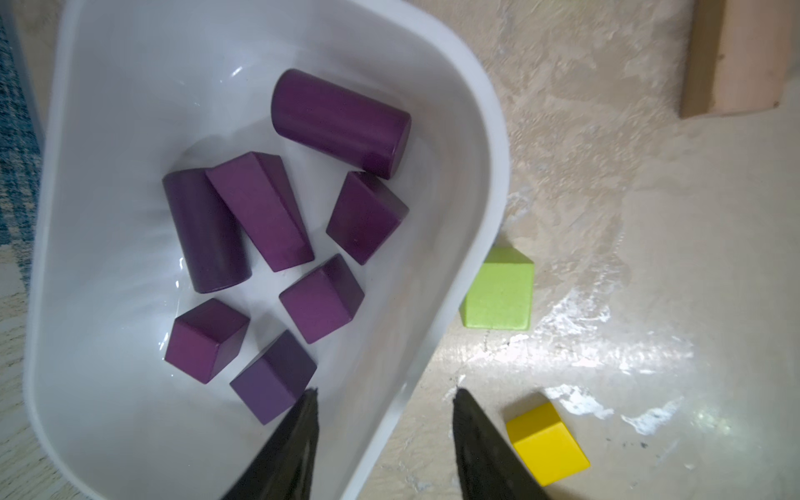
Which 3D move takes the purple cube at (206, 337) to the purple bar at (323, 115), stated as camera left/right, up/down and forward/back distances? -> Right 3 inches; up 4 inches; back 1 inch.
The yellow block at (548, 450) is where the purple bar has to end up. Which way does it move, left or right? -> Right.
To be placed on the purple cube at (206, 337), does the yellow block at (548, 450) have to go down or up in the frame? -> Up.
